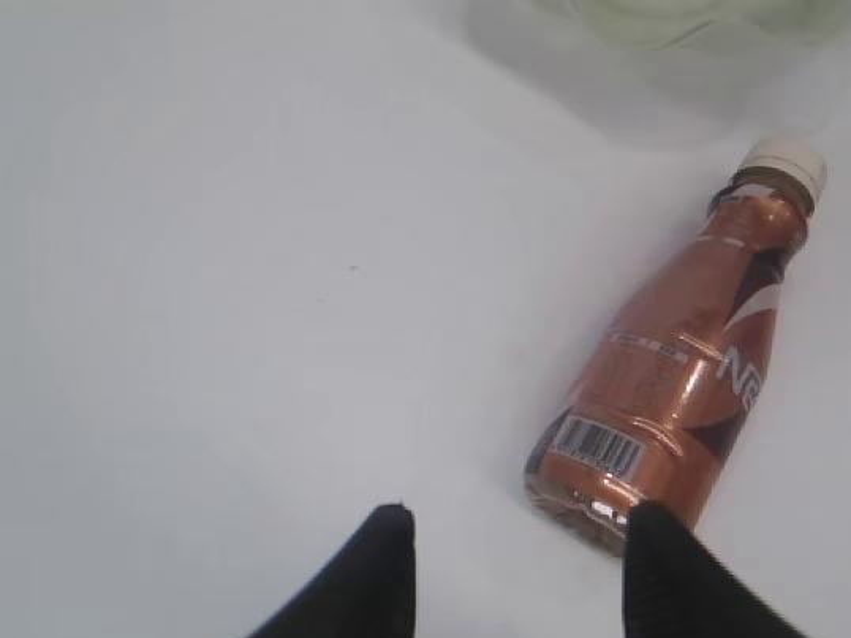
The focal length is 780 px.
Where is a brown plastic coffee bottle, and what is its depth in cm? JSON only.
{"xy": [658, 404], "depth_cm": 23.9}
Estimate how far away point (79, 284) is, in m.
0.299
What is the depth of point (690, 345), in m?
0.246
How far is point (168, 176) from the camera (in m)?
0.316
